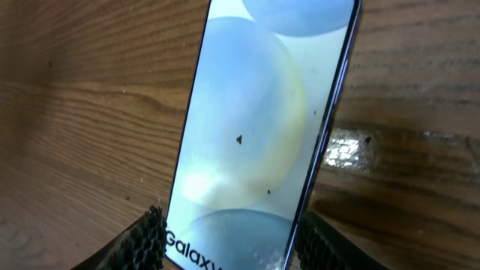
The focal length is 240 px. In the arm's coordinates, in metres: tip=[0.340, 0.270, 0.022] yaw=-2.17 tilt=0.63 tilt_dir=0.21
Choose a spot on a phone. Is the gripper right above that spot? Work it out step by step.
Phone: at (272, 62)
Going straight down, the gripper lands at: (260, 207)
Offset right in the image ≈ 0.006 m
Offset up in the image ≈ 0.067 m
Image right, in the arm's axes = (cos(yaw), sin(yaw)) = (cos(-2.17), sin(-2.17)) = (-0.564, -0.826)
Image up, in the arm's axes = (-sin(yaw), cos(yaw)) = (0.826, -0.564)
Move = offset right × image right + offset up × image up = 0.006 × (-0.564, -0.826) + 0.067 × (0.826, -0.564) = (0.052, -0.043) m
New position = tip + move = (0.340, 0.270) + (0.052, -0.043) = (0.392, 0.227) m
Length of the move = √(0.052² + (-0.043)²) = 0.067 m
Lined up (within 0.02 m)? 0.067 ≥ 0.02, so no
